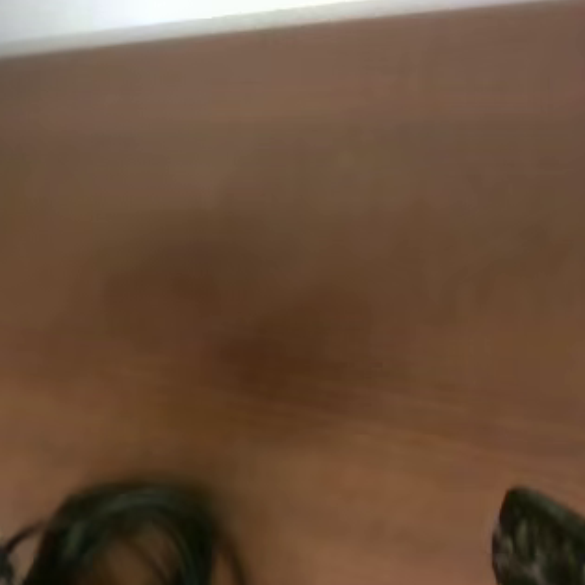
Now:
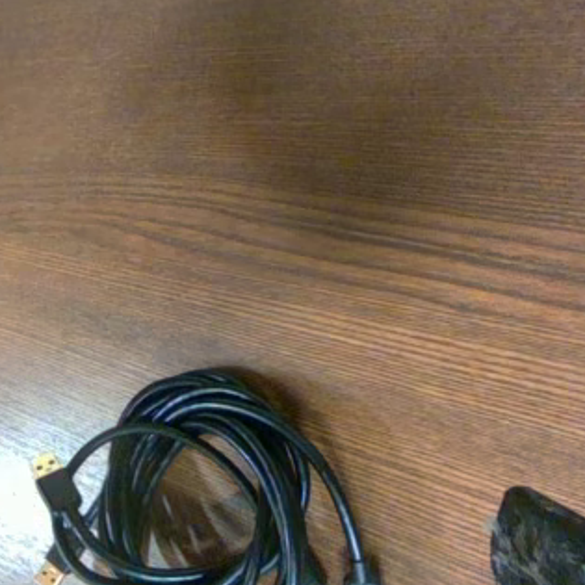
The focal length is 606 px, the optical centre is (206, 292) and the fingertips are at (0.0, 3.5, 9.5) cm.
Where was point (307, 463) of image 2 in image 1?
[218, 554]
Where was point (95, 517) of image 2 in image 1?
out of view
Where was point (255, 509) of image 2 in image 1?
out of view
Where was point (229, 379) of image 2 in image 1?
[155, 487]
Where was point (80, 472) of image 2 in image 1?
[15, 552]
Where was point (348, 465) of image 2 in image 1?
[248, 556]
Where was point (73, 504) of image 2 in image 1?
[7, 575]
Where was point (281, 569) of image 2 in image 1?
out of view
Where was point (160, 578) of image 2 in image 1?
out of view
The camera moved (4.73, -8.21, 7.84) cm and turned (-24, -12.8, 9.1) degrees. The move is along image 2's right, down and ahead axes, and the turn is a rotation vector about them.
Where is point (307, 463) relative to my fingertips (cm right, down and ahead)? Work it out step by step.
In image 1: (218, 554)
Lens distortion: small
Without the rotation = (218, 554) rotated by (24, 12.8, -9.1) degrees = (371, 274)
Shift in y = 274 - 463 = -189 px
Pixels from centre = 274 - 292 = -18 px
Depth = (focal length × move down - pixels from centre × move ahead) / shift = (606 × (-8.21) - (-18) × 7.84) / (-189) = (-4975.26 - (-141.12)) / (-189) = -4834.14 / (-189) = 25.6 cm
Right of the camera = (x - centre x) × depth / focal length = (307 - 206) × 25.6 / 606 = 4.3 cm
Down from the camera = (y - centre y) × depth / focal length = (463 - 292) × 25.6 / 606 = 7.2 cm
From the fingertips = (right, down, depth) - fingertips = (4.3, 7.2, 25.6) - (0.0, 3.5, 9.5) = (4.3, 3.7, 16.1) cm
Between the fingers? no
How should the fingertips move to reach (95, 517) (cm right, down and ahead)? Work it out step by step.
In image 1: out of view, so can't triangulate
Depth by eye ≈ 31.4 cm
Right of the camera = (x - centre x) × depth / focal length = (95 - 206) × 31.4 / 606 = -5.8 cm
Down from the camera = (y - centre y) × depth / focal length = (517 - 292) × 31.4 / 606 = 11.7 cm
From the fingertips = (right, down, depth) - fingertips = (-5.8, 11.7, 31.4) - (0.0, 3.5, 9.5) = (-5.8, 8.2, 21.9) cm
Between the fingers? no
